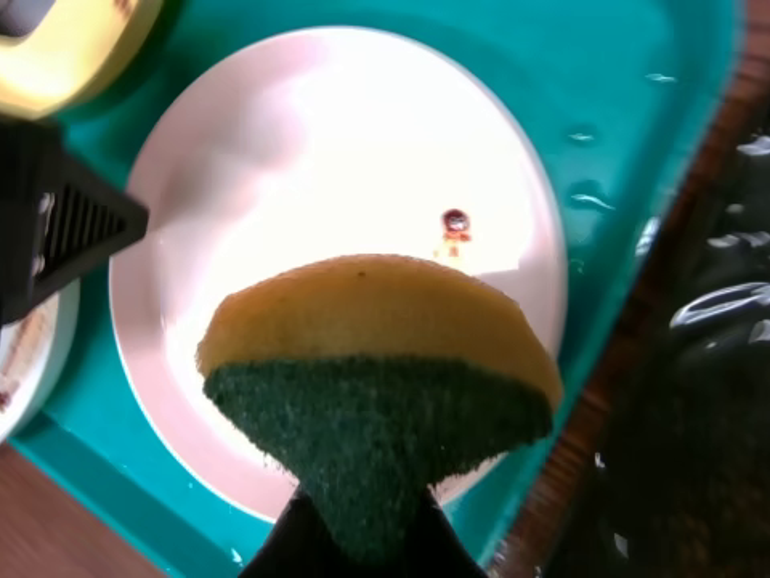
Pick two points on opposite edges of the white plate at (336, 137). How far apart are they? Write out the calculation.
True size ~ 18.6 cm
Edges: (124, 363), (519, 129)
Size in pixels = sqrt((519 - 124)**2 + (363 - 129)**2) = 459 px
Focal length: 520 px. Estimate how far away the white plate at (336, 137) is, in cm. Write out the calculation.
Depth = focal length * true size / size in pixels = 520 * 18.6 / 459 = 21.1 cm
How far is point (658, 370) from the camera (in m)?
0.17
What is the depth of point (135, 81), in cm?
24.6
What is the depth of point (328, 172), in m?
0.21
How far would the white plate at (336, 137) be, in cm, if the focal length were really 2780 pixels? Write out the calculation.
Depth = focal length * true size / size in pixels = 2780 * 18.6 / 459 = 112.7 cm
